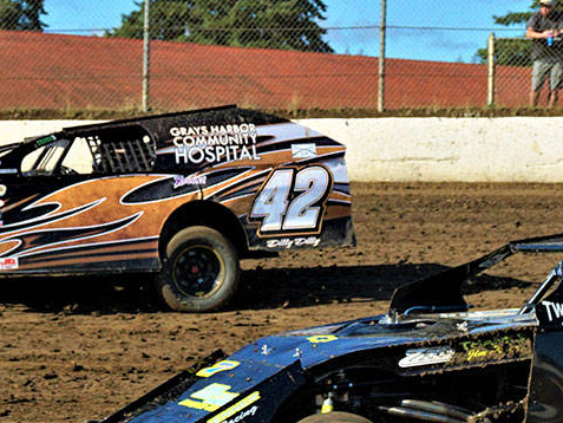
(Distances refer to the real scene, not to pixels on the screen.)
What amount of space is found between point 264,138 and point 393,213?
133 inches

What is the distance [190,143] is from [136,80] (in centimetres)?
637

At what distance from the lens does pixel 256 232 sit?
1117cm

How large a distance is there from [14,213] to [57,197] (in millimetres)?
338

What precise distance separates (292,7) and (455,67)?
249cm

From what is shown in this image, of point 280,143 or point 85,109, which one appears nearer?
point 280,143

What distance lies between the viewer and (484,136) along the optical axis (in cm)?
1566

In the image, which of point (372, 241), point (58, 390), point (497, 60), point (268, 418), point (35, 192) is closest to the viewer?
point (268, 418)

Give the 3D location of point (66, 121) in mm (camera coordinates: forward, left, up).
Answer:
(16209, 2459, 1033)

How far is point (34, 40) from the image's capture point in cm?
1860

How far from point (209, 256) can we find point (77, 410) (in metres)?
3.07

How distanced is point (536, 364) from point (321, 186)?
574 centimetres

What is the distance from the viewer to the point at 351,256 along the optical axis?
13.0 m

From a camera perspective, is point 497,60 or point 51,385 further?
point 497,60

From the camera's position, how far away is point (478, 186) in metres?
15.5

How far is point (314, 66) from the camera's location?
16780 millimetres

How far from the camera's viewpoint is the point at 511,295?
37.2 feet

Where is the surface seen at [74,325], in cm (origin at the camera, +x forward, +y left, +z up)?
(1070, 157, -87)

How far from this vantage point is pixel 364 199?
14940 millimetres

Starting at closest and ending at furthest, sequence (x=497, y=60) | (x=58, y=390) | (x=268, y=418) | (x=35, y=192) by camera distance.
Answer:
1. (x=268, y=418)
2. (x=58, y=390)
3. (x=35, y=192)
4. (x=497, y=60)

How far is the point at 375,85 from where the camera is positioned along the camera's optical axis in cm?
1638

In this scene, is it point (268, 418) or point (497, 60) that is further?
point (497, 60)

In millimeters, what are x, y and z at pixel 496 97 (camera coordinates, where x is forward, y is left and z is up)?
(16464, -2552, 1354)
